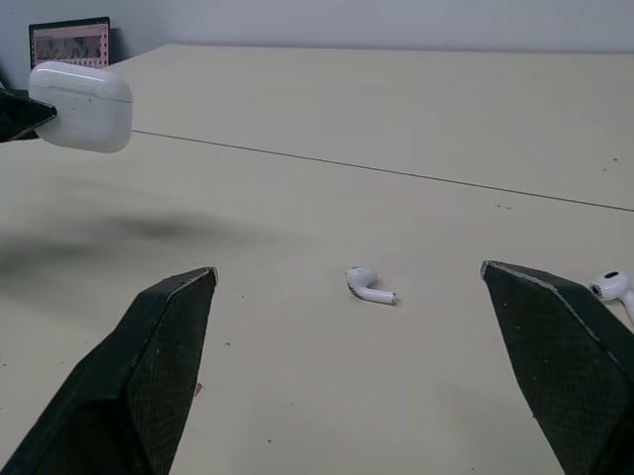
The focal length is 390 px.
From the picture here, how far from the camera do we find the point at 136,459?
61mm

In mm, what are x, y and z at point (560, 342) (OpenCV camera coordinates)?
(45, 19, 71)

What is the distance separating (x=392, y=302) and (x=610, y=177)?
0.200m

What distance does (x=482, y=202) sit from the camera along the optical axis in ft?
0.864

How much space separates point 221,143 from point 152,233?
15.0 centimetres

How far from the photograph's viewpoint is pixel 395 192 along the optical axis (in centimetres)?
28.5

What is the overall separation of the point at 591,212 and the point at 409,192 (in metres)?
0.115

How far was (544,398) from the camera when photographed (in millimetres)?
76

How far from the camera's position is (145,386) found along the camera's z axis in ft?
0.206

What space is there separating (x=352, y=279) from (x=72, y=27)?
102.8 centimetres

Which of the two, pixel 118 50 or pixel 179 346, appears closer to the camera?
pixel 179 346

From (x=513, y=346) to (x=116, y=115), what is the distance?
0.210 meters

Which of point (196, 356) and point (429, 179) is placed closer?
point (196, 356)

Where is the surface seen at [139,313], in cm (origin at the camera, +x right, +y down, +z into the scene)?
(-3.3, 1.4, 7.1)

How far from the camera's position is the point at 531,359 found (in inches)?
3.15

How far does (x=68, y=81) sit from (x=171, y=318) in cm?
17.8

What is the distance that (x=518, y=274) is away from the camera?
0.086 metres

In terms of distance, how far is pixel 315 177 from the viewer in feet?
1.034

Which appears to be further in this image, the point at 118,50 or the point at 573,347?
the point at 118,50

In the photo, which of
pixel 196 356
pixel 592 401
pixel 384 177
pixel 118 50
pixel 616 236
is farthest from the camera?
pixel 118 50

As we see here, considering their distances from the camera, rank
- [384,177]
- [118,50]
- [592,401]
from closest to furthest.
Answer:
[592,401], [384,177], [118,50]

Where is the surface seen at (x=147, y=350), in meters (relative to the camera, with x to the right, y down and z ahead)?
(-0.028, 0.019, 0.064)

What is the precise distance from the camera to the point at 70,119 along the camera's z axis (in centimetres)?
20.0
